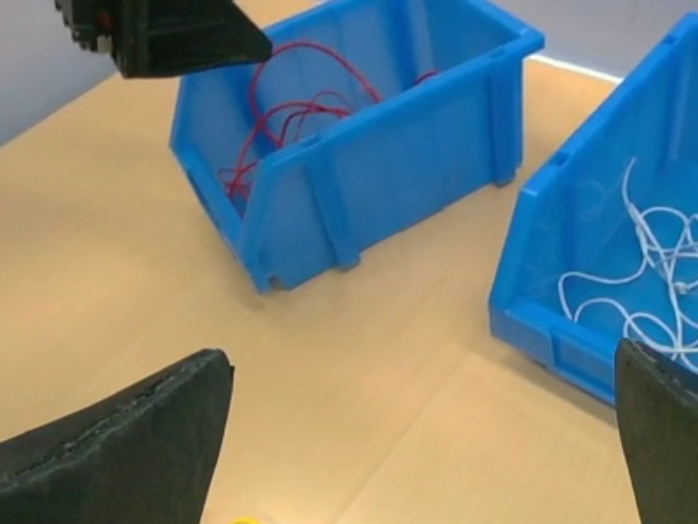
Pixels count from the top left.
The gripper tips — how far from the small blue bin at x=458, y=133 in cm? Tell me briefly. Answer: The separation between the fingertips and the small blue bin at x=458, y=133 measures 33.7 centimeters.
